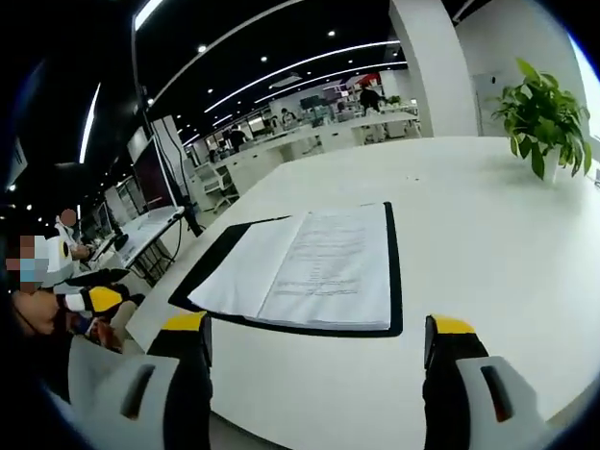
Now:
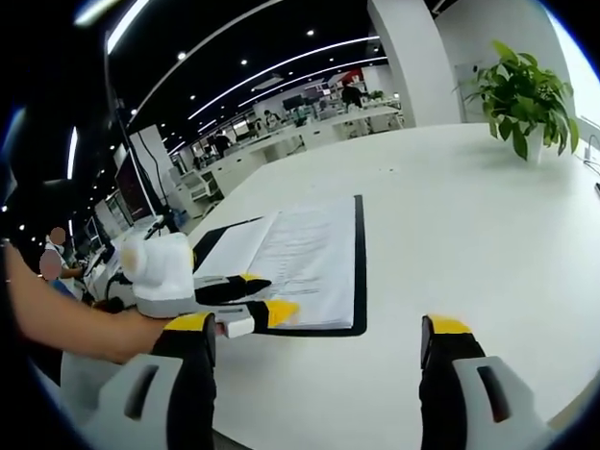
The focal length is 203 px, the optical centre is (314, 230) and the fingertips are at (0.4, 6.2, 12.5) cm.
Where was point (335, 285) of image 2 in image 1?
[372, 288]
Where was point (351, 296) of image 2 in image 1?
[388, 299]
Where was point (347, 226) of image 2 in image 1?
[381, 232]
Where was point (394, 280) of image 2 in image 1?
[426, 285]
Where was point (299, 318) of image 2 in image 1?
[337, 318]
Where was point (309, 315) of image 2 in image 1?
[347, 316]
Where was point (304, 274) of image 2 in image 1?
[340, 276]
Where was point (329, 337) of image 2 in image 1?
[365, 338]
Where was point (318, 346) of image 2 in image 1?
[354, 346]
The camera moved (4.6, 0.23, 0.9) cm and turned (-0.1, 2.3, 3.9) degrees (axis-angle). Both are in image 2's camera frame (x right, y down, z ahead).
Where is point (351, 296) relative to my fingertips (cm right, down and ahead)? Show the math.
Same point in image 1: (388, 299)
Lens distortion: too large to triangulate
Depth ≈ 23.2 cm
Right of the camera ≈ 4.4 cm
Down from the camera ≈ 7.9 cm
From the fingertips = (right, down, depth) - fingertips = (4.4, 7.9, 23.2) - (0.4, 6.2, 12.5) = (4.0, 1.7, 10.7) cm
Between the fingers? no
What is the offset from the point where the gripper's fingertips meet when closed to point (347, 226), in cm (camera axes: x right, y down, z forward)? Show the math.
Same point in image 1: (381, 232)
Lens distortion: too large to triangulate
Depth ≈ 35.0 cm
Right of the camera = (x - centre x) · depth / focal length = (347 - 314) · 35.0 / 203 = 5.7 cm
Down from the camera = (y - centre y) · depth / focal length = (226 - 230) · 35.0 / 203 = -0.7 cm
From the fingertips = (right, down, depth) - fingertips = (5.7, -0.7, 35.0) - (0.4, 6.2, 12.5) = (5.3, -6.9, 22.5) cm
Between the fingers? no
